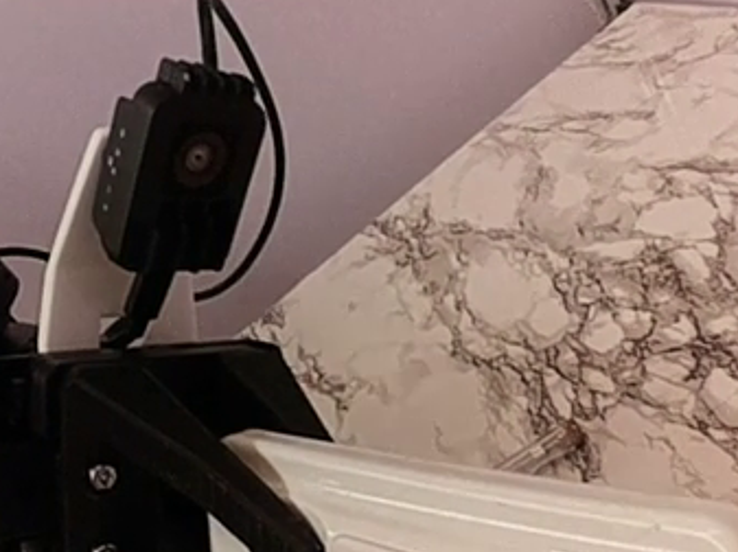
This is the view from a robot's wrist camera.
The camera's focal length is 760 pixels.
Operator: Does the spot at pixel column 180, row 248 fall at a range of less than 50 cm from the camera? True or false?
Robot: true
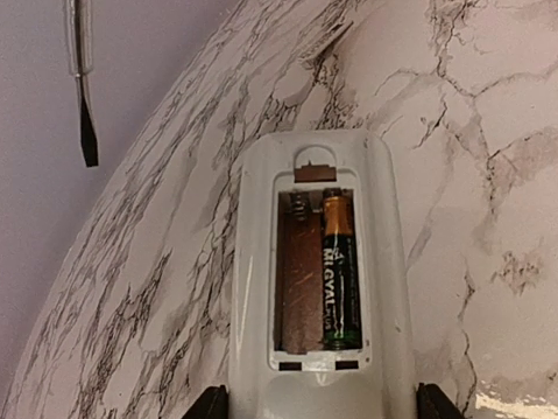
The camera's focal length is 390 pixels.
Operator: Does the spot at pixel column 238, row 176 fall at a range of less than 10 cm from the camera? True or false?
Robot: false
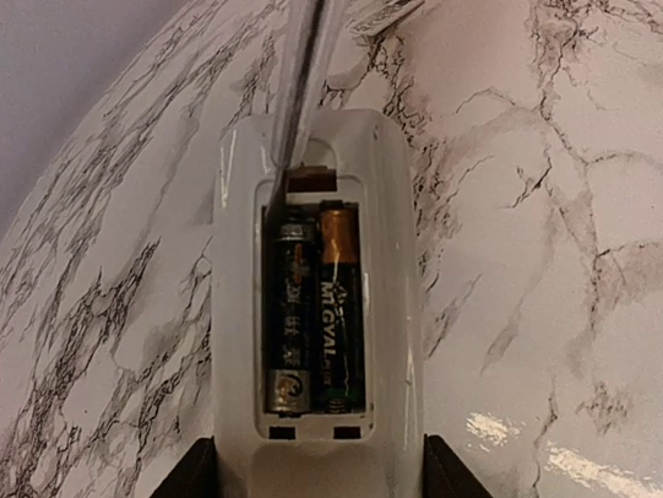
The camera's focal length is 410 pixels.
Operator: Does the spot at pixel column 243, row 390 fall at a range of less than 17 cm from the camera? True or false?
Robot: true
